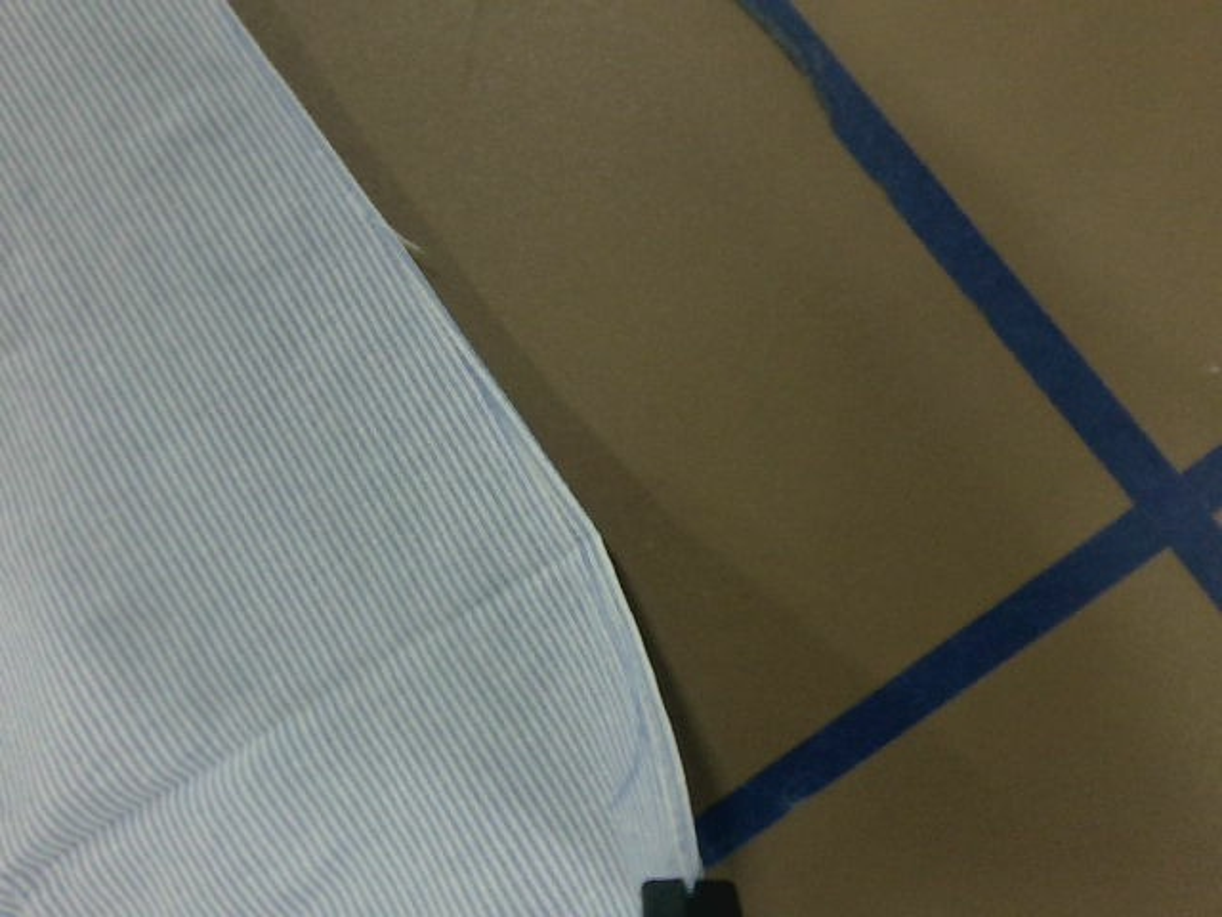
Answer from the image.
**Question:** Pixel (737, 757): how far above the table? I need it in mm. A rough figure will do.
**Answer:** It's 0 mm up.

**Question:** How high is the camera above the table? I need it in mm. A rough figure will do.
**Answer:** It's 189 mm up.

